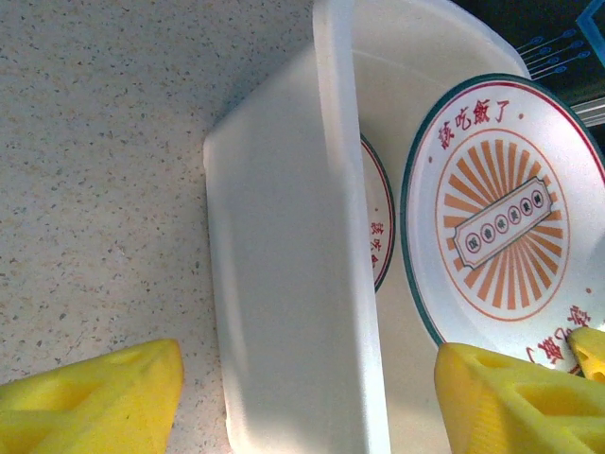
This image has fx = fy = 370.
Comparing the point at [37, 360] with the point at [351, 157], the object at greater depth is the point at [37, 360].
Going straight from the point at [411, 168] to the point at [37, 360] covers 0.244 m.
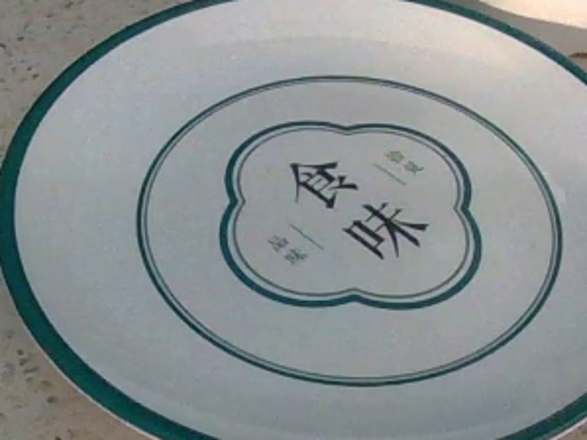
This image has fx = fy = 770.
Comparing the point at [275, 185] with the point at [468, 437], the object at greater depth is the point at [275, 185].
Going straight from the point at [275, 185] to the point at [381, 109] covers 0.050 m.
